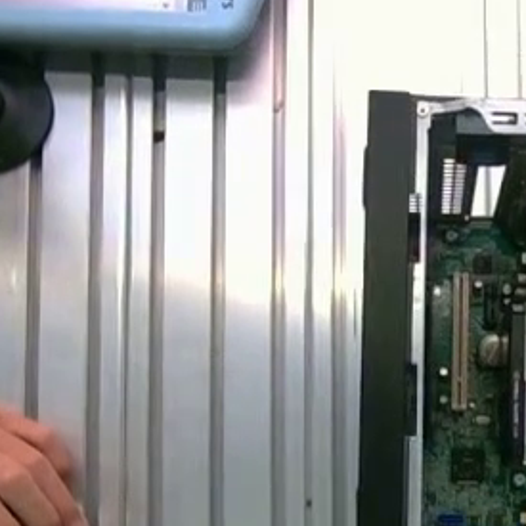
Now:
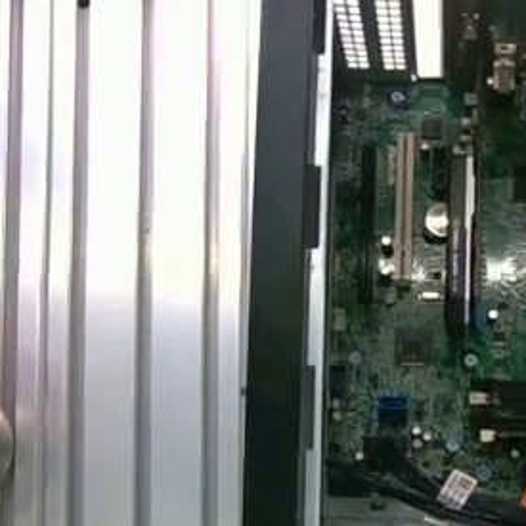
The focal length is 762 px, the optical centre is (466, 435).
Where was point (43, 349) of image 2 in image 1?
[123, 463]
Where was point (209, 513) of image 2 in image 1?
out of view
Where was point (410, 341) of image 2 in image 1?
[464, 461]
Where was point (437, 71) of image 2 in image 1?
[487, 212]
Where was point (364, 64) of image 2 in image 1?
[423, 209]
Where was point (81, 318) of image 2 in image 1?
[158, 434]
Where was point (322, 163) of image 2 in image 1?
[417, 359]
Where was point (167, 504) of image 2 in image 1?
out of view
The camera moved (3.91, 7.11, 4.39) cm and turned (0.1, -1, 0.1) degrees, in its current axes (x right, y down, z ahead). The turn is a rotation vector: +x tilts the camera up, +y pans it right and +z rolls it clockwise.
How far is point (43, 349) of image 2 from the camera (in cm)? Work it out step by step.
Same point in image 1: (123, 463)
Lens distortion: small
With the camera's turn undone = (123, 463) rotated by (-0.1, 1, -0.1) degrees = (139, 465)
Shift in y = 465 - 349 = 116 px
Pixels from centre = 465 - 435 = 30 px
Depth = (focal length * move down - pixels from centre * move ahead) / shift = (762 * 7.11 - 30 * 4.39) / 116 = (5417.82 - 131.7) / 116 = 5286.12 / 116 = 45.6 cm
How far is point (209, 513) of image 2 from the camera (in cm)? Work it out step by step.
Same point in image 1: out of view, so can't triangulate
Depth by eye ≈ 44.9 cm
